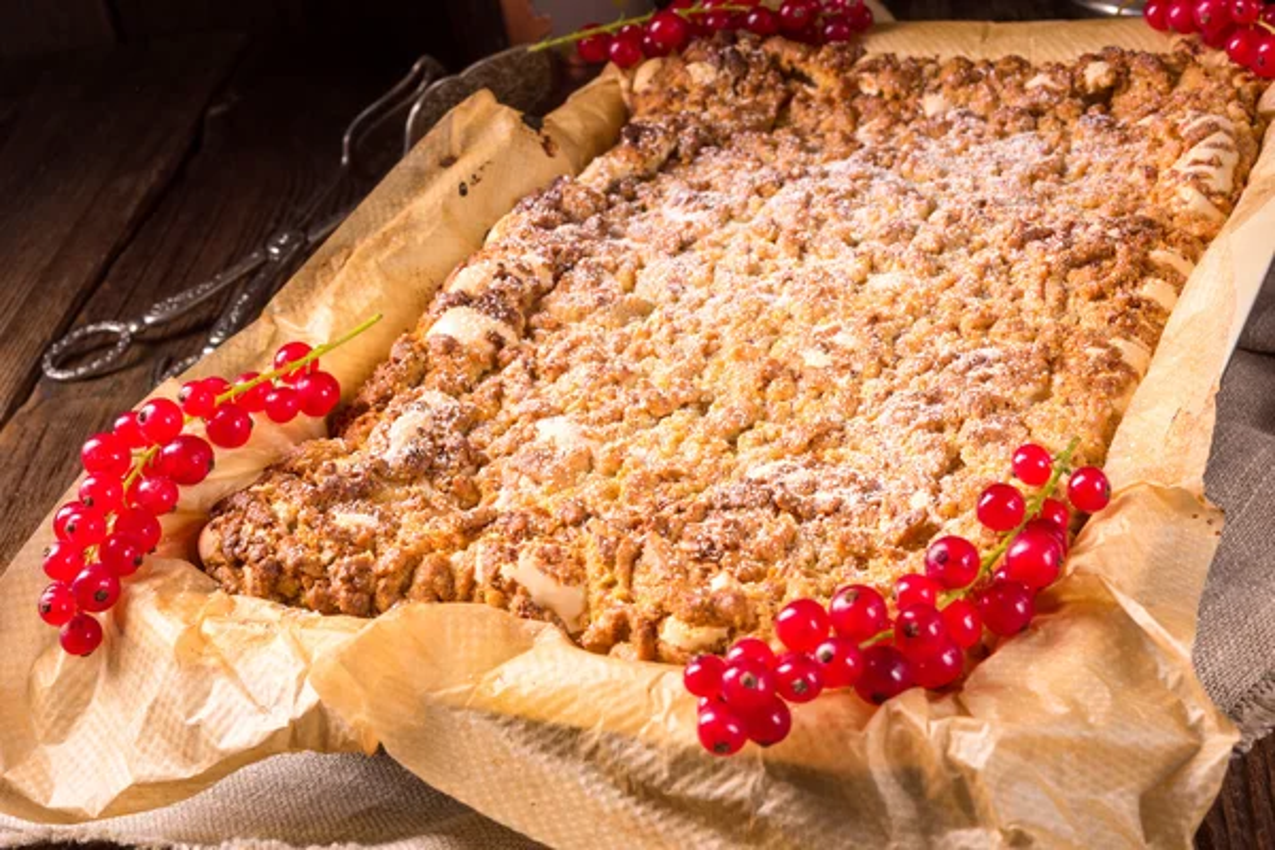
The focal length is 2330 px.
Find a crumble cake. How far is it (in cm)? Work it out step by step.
Position in the image: (761, 343)
Edges: (234, 589), (1254, 113)
Span in pixels = √((1254 - 234)² + (589 - 113)²) = 1126 px
Actual span ≈ 26.4 cm
Distance = focal length · actual span / span in pixels = 2330 · 26.4 / 1126 = 54.6 cm
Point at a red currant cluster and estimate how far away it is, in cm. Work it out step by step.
Position in the image: (912, 621)
Edges: (700, 732), (1108, 494)
Span in pixels = √((1108 - 700)² + (732 - 494)²) = 472 px
Actual span ≈ 9.2 cm
Distance = focal length · actual span / span in pixels = 2330 · 9.2 / 472 = 45.4 cm
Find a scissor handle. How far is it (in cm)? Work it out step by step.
Position in the image: (94, 364)
Edges: (43, 368), (139, 328)
Span in pixels = √((139 - 43)² + (368 - 328)²) = 104 px
Actual span ≈ 2.9 cm
Distance = focal length · actual span / span in pixels = 2330 · 2.9 / 104 = 65.0 cm
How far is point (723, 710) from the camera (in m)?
0.442
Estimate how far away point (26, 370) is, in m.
0.656
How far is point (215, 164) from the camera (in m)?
0.771
